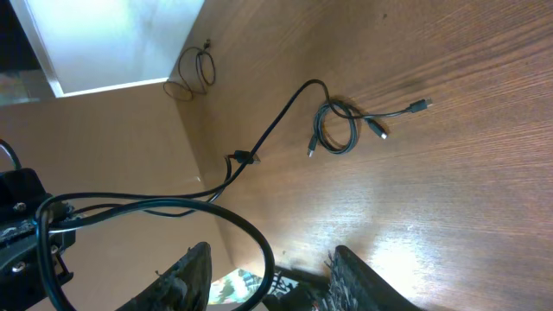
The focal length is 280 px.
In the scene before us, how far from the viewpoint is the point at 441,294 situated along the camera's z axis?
39.7cm

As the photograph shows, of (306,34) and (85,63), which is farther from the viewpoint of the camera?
(85,63)

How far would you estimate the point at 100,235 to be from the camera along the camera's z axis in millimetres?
952

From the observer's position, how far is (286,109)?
22.15 inches

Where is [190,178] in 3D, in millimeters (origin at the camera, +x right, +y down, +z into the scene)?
(-331, 91, 1114)

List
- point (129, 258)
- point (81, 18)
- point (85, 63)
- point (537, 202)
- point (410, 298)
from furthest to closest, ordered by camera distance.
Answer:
1. point (129, 258)
2. point (85, 63)
3. point (81, 18)
4. point (410, 298)
5. point (537, 202)

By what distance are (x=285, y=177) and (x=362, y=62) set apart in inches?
12.63

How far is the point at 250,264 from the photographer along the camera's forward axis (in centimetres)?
97.6

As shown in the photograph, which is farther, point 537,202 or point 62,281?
point 537,202

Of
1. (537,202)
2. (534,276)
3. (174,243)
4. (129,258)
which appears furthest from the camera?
(174,243)

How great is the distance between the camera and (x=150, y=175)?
104.6 cm

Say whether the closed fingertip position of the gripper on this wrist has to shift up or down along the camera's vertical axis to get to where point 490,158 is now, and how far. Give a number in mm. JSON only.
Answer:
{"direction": "up", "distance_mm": 31}

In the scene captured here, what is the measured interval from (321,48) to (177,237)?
35.36 inches

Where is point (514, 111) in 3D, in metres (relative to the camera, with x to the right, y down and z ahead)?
(0.237, -0.043, 0.273)

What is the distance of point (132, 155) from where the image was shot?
1.03 metres

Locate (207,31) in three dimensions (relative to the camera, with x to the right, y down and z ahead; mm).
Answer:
(-177, -331, 745)

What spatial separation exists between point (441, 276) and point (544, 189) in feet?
0.60

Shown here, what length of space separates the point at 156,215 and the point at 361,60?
36.42 inches

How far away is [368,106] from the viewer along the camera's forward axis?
407mm

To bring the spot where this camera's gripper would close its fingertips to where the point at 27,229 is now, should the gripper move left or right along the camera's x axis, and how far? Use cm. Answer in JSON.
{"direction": "left", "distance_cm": 16.8}

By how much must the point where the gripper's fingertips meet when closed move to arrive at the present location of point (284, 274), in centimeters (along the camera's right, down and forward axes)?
(2.9, 28.9, 66.6)

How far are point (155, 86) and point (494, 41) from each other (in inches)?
42.77

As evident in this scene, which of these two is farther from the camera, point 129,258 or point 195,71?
point 129,258

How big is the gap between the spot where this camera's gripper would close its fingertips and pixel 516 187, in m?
0.32

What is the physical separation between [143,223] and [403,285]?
35.03 inches

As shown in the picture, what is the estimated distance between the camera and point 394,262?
45.2 centimetres

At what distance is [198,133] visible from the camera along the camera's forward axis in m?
1.02
